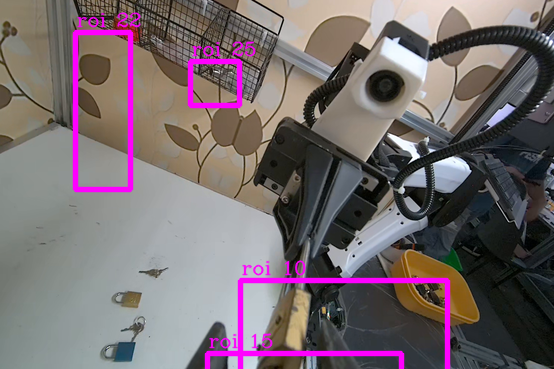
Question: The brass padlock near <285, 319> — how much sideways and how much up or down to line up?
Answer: Right by 0.2 in, then up by 0.3 in.

